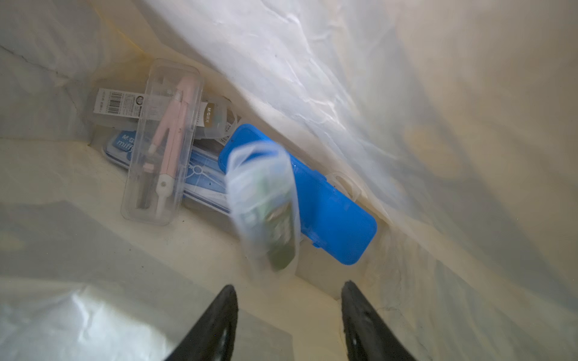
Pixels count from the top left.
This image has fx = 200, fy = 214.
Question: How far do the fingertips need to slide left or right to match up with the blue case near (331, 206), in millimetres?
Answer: right: 39

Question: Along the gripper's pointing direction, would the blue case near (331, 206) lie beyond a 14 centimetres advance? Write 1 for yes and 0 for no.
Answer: 0

